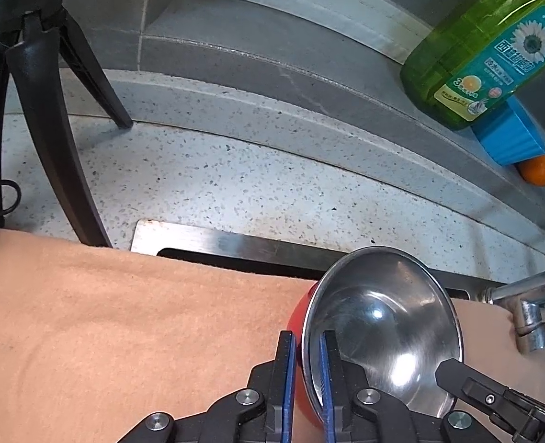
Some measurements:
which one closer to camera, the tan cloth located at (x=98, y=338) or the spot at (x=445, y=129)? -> It's the tan cloth located at (x=98, y=338).
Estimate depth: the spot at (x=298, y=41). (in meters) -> Somewhere near 0.234 m.
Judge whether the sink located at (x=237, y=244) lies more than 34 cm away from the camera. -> Nope.
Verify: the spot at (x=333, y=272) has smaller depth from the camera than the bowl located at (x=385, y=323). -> Yep.
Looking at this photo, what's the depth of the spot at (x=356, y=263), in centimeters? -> Around 15.1 cm.
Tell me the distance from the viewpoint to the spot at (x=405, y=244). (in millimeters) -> Maybe 284 mm.
